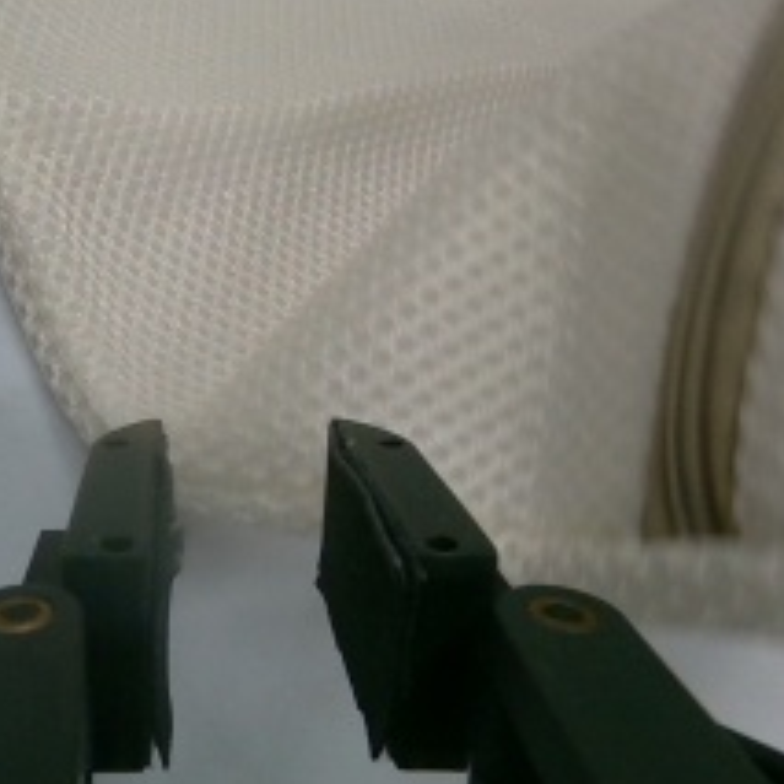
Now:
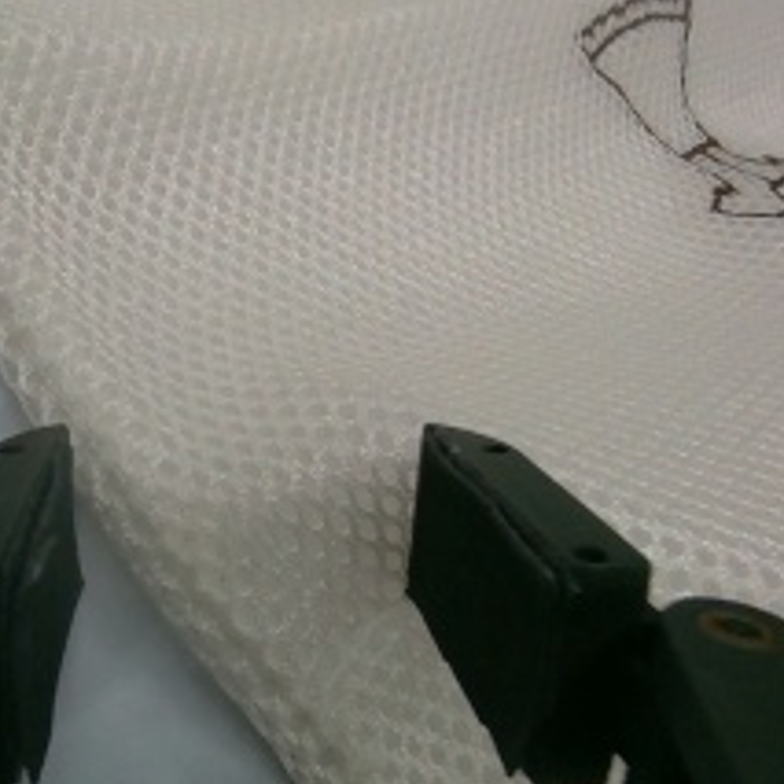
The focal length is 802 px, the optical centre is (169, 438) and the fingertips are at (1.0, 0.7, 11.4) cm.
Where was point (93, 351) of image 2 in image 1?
[114, 359]
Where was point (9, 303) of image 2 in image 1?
[53, 317]
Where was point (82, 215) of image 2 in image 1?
[117, 245]
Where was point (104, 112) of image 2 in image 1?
[138, 162]
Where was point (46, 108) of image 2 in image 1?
[91, 158]
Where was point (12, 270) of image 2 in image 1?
[60, 291]
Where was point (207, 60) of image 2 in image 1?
[220, 123]
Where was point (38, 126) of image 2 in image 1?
[85, 172]
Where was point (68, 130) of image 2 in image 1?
[108, 176]
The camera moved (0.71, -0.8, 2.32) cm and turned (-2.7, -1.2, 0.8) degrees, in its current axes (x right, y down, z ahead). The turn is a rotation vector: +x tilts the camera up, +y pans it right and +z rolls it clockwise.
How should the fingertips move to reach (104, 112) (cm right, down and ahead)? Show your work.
Same point in image 1: (138, 162)
Lens distortion: small
Without the rotation = (138, 162) rotated by (2.7, 1.2, -0.8) degrees = (150, 120)
Shift in x = 150 − 104 = 46 px
Pixels from centre = 150 − 169 = -19 px
Depth = (focal length × move right − pixels from centre × move ahead) ÷ shift = (802 × 0.71 − (-19) × 2.32) ÷ 46 = (569.42 − (-44.08)) ÷ 46 = 613.5 ÷ 46 = 13.3 cm
Right of the camera = (x − centre x) × depth ÷ focal length = (104 − 169) × 13.3 ÷ 802 = -1.1 cm
Down from the camera = (y − centre y) × depth ÷ focal length = (112 − 438) × 13.3 ÷ 802 = -5.4 cm
From the fingertips = (right, down, depth) − fingertips = (-1.1, -5.4, 13.3) − (1.0, 0.7, 11.4) = (-2.1, -6.1, 1.9) cm
Is that point where the fingertips would close? no
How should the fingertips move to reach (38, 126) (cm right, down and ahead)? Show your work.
Same point in image 1: (85, 172)
Lens distortion: small
Without the rotation = (85, 172) rotated by (2.7, 1.2, -0.8) degrees = (97, 131)
Shift in x = 97 − 38 = 59 px
Pixels from centre = 97 − 169 = -72 px
Depth = (focal length × move right − pixels from centre × move ahead) ÷ shift = (802 × 0.71 − (-72) × 2.32) ÷ 59 = (569.42 − (-167.04)) ÷ 59 = 736.46 ÷ 59 = 12.5 cm
Right of the camera = (x − centre x) × depth ÷ focal length = (38 − 169) × 12.5 ÷ 802 = -2.0 cm
Down from the camera = (y − centre y) × depth ÷ focal length = (126 − 438) × 12.5 ÷ 802 = -4.9 cm
From the fingertips = (right, down, depth) − fingertips = (-2.0, -4.9, 12.5) − (1.0, 0.7, 11.4) = (-3.0, -5.6, 1.1) cm
Is that point where the fingertips would close? no
